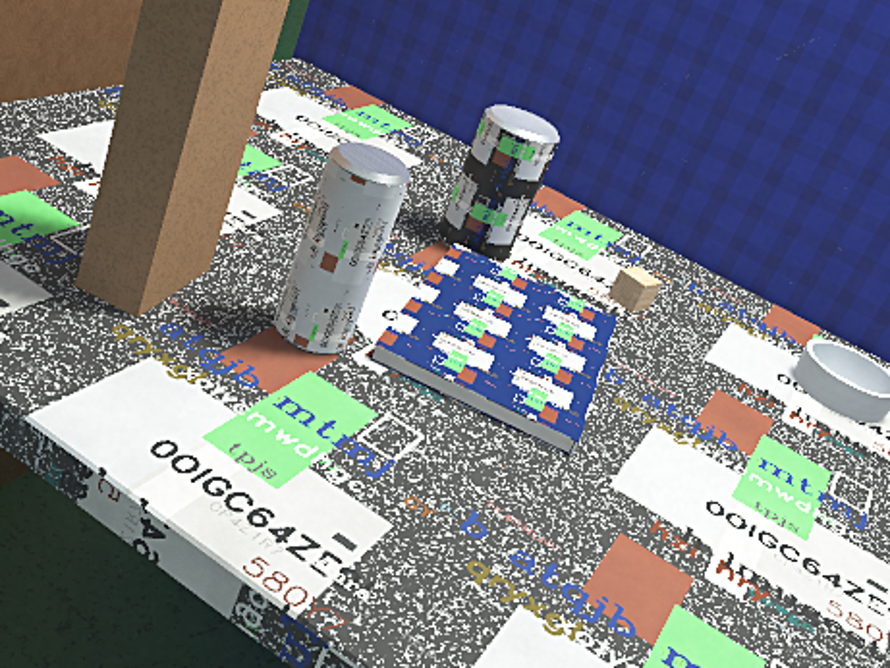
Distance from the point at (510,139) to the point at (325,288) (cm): 26
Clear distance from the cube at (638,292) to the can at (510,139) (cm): 9
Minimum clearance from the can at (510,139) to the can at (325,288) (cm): 20
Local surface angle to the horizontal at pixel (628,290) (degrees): 89
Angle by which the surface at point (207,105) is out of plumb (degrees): 0
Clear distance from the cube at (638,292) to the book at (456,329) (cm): 5
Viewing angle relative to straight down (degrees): 63
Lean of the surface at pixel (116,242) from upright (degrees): 0
